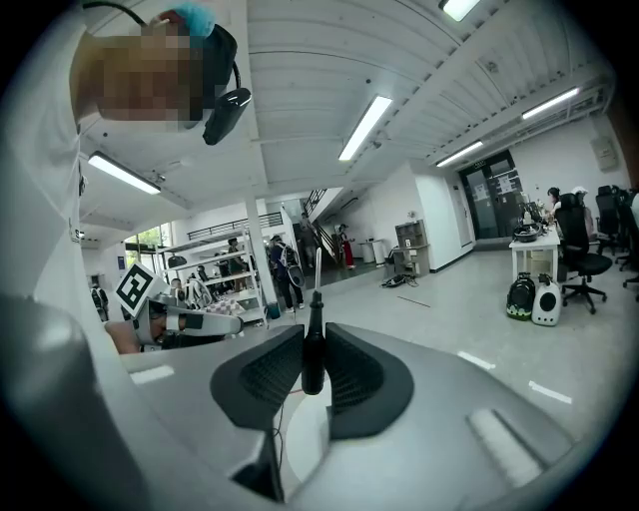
Q: Depth reading at the spot at x=452, y=261?
A: Around 3.13 m.
Q: How far from the camera would you say the screwdriver @ x=313, y=334 is?
A: Somewhere near 0.10 m.
Q: How far into the scene is the spot at x=416, y=266, counting from the camera?
A: About 3.23 m from the camera.
Q: Camera distance of the spot at x=394, y=309?
A: 2.20 m from the camera.
Q: Which of these is closer to the viewer: the spot at x=261, y=247 or the spot at x=247, y=246?
A: The spot at x=247, y=246 is closer.
